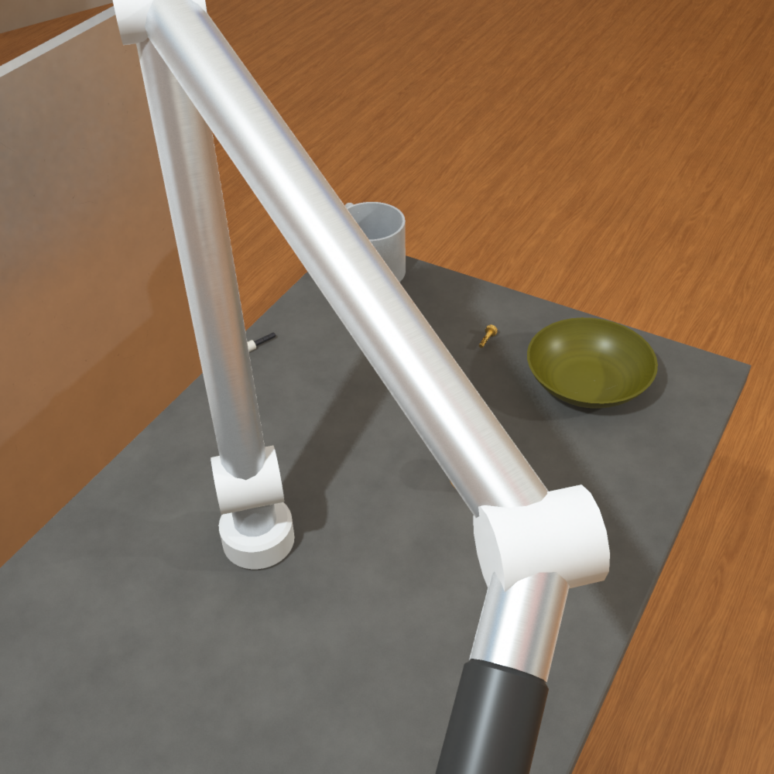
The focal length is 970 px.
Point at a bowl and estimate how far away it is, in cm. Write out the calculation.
Location: (591, 362)
Endpoints: (527, 357), (657, 368)
Size in pixels = sqrt((657 - 527)^2 + (368 - 357)^2) = 130 px
Real size ≈ 14.4 cm
Depth = focal length * real size / size in pixels = 970 * 14.4 / 130 = 107.4 cm
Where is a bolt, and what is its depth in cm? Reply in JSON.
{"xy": [489, 333], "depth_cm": 116.9}
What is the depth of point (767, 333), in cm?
237.8
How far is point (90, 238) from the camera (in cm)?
124.4
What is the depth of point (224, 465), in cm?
86.9
